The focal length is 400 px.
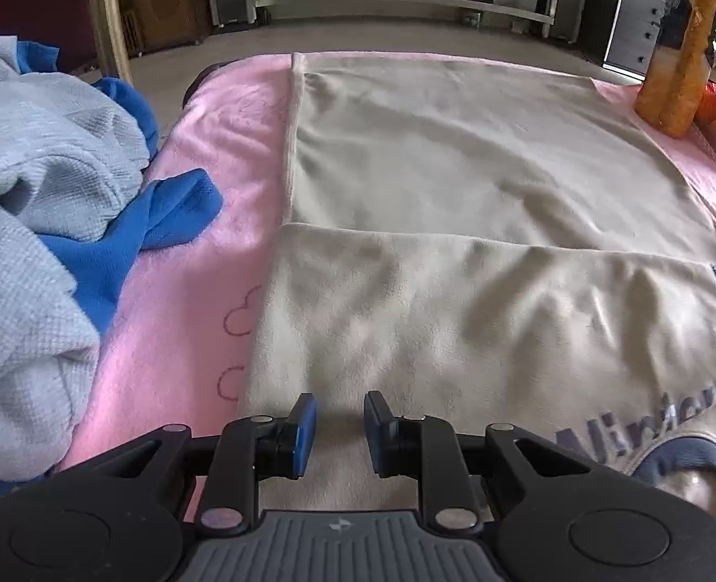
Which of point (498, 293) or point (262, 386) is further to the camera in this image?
point (498, 293)

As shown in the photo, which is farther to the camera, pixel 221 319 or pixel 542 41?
pixel 542 41

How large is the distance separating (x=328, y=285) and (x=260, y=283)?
47 mm

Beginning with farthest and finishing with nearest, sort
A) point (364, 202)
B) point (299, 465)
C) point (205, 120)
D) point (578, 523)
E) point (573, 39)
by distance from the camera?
point (573, 39) > point (205, 120) > point (364, 202) > point (299, 465) > point (578, 523)

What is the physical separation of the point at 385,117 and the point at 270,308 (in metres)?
0.228

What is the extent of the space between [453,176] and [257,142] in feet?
0.527

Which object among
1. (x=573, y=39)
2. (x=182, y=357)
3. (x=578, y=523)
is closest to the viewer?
(x=578, y=523)

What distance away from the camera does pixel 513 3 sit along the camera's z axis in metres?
1.718

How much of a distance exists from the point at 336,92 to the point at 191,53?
1821 mm

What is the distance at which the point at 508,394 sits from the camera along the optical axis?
168 millimetres

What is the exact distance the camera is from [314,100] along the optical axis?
0.356 meters

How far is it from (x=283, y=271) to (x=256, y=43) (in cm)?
193.2

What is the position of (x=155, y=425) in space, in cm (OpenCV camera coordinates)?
(-9.5, 6.3, 16.3)

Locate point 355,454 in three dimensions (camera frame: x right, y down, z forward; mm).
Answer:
(-1, 66, 151)

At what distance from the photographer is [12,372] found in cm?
11.2

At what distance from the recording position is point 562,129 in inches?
13.75

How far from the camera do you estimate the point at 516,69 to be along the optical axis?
1.473 feet

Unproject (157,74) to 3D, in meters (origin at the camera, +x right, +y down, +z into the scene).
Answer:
(-0.909, -1.013, 1.482)

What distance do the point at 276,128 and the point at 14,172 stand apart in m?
0.243

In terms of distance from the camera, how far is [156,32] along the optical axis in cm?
163.2

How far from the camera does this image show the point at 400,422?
105 millimetres

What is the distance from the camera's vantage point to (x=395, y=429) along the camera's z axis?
0.103m

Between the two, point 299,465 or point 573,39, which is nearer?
point 299,465
